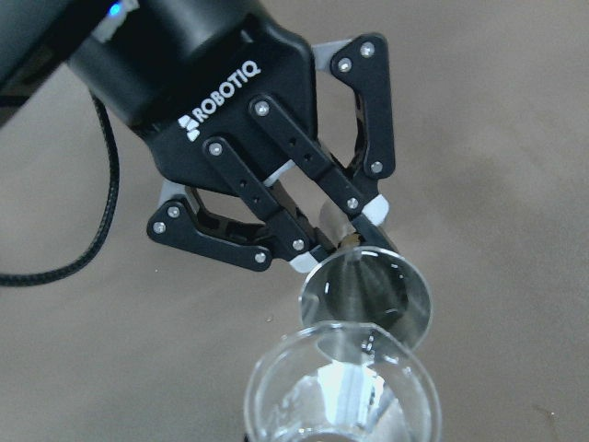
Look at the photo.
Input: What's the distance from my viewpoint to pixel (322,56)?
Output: 0.168 m
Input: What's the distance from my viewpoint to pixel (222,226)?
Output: 0.204 m
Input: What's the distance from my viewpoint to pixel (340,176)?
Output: 0.181 m
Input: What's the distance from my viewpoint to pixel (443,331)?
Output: 0.280 m
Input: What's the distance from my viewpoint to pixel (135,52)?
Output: 0.149 m
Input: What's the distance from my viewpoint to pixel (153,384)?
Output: 0.337 m
